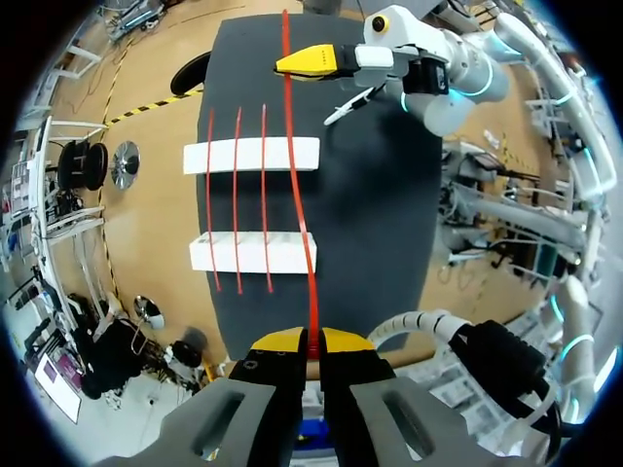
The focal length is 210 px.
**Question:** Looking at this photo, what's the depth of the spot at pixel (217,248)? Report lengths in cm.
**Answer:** Approx. 40.1cm.

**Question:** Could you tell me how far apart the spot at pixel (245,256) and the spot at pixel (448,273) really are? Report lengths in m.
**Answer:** Approx. 1.849m.

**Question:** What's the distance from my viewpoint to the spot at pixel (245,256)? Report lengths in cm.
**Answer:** Approx. 41.3cm.

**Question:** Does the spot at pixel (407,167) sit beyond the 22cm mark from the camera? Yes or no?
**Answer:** Yes.

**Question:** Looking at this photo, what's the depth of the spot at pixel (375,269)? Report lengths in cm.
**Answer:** Approx. 59.0cm.

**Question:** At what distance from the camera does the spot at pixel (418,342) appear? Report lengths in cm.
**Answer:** Approx. 184.2cm.

